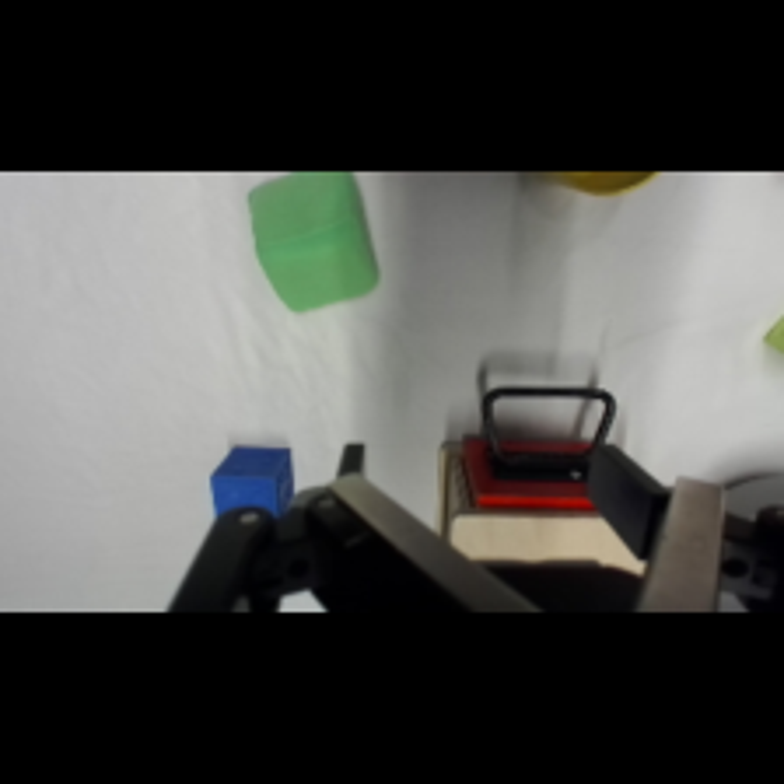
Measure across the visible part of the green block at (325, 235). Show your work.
True span ≈ 8.0 cm
Endpoints: (256, 253), (364, 226)
Apparent span = √((364 − 256)² + (253 − 226)²) = 111 px
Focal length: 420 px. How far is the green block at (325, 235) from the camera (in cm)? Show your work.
Distance = focal length × true span / apparent span = 420 × 8.0 / 111 = 30.3 cm
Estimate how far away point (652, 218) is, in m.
0.33
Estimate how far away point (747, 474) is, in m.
0.41
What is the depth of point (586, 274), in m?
0.34
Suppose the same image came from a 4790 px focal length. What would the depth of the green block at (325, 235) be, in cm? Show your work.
Distance = focal length × true span / apparent span = 4790 × 8.0 / 111 = 345.2 cm
